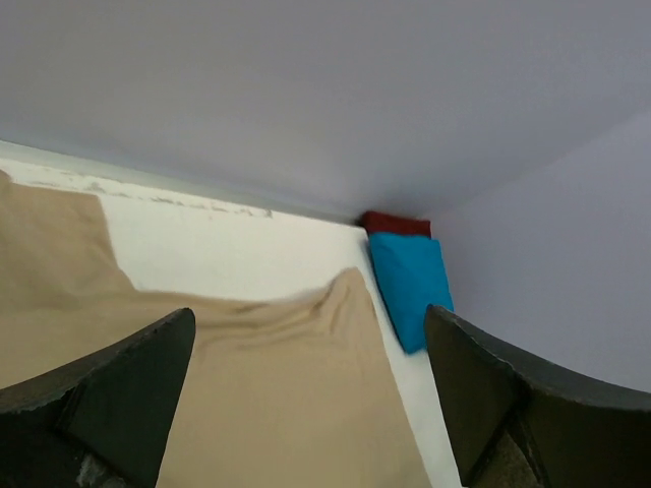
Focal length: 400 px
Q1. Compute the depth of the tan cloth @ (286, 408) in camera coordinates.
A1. Approx. 0.445 m.

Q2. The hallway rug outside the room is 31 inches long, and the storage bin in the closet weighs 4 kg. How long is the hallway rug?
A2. 31 inches

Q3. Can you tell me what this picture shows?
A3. A gripper's two dark fingers are open above a white surface with a tan cloth spread over it, next to plain pale walls and a small blue item with a dark red one in the corner.

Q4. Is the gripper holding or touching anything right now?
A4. The gripper's jaws are open and nothing is held between them.

